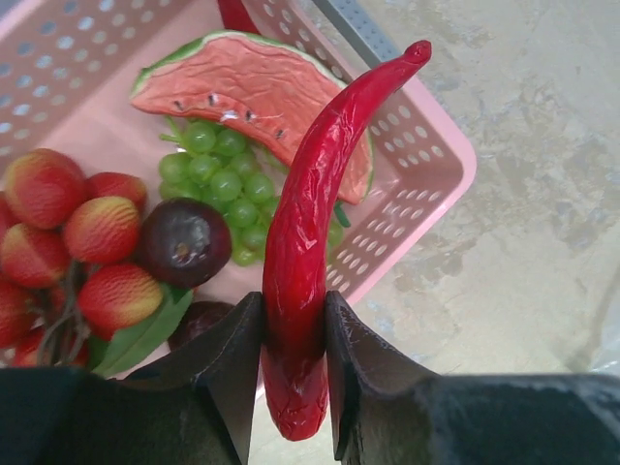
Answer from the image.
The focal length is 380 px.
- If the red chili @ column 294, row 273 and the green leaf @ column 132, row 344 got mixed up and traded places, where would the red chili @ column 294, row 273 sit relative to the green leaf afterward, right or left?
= left
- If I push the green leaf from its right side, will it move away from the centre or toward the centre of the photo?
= away from the centre
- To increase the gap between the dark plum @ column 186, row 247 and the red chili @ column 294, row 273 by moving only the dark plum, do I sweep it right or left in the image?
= left
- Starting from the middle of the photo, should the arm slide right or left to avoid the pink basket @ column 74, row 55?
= right
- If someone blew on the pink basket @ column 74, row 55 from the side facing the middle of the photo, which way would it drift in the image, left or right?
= left
